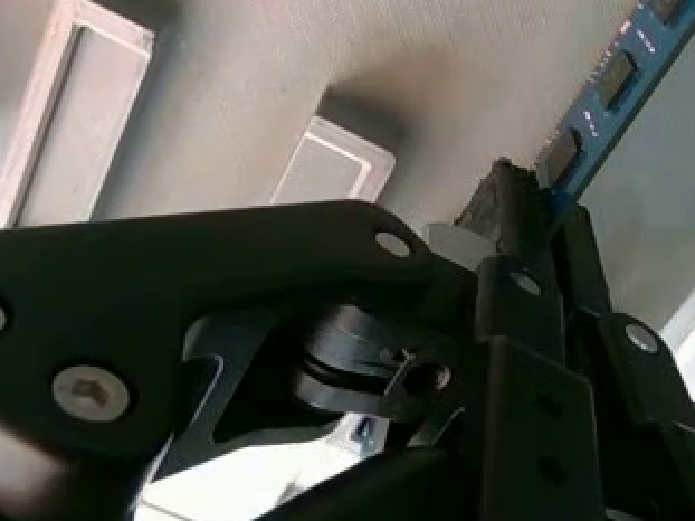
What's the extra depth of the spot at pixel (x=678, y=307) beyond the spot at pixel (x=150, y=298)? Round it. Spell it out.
ten centimetres

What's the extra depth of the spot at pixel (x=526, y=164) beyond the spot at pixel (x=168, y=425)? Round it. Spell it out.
ten centimetres

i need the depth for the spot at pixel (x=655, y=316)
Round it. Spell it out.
nineteen centimetres

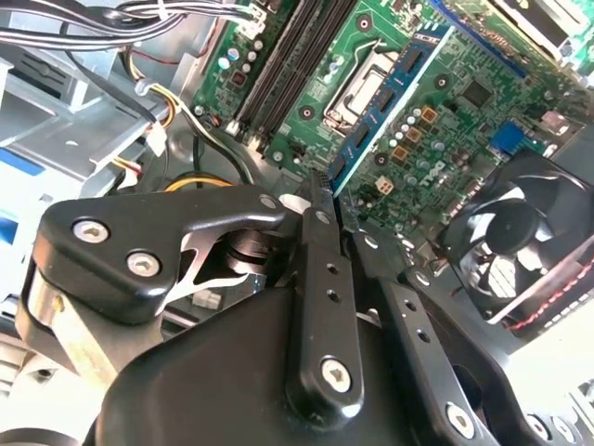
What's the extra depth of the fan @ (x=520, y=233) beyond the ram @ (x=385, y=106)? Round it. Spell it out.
seven centimetres

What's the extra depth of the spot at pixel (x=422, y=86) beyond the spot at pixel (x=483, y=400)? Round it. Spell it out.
nineteen centimetres

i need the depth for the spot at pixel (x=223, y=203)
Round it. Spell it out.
eleven centimetres

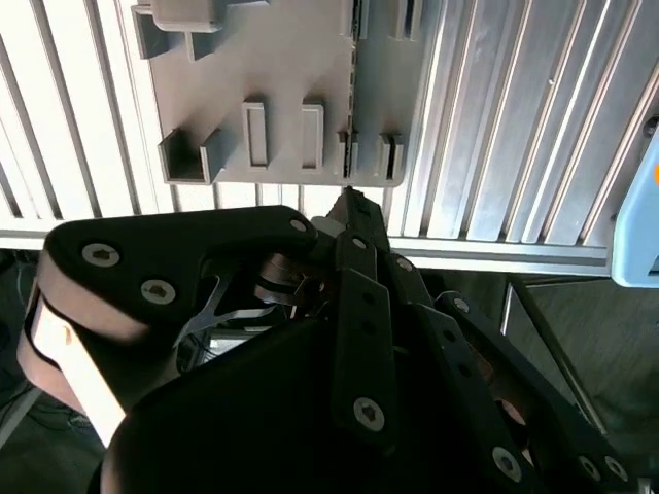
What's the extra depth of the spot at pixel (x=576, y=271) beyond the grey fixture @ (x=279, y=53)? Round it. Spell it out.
eleven centimetres

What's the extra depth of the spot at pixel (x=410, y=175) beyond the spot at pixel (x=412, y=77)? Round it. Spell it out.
five centimetres

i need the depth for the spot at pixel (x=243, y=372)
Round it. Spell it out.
seven centimetres

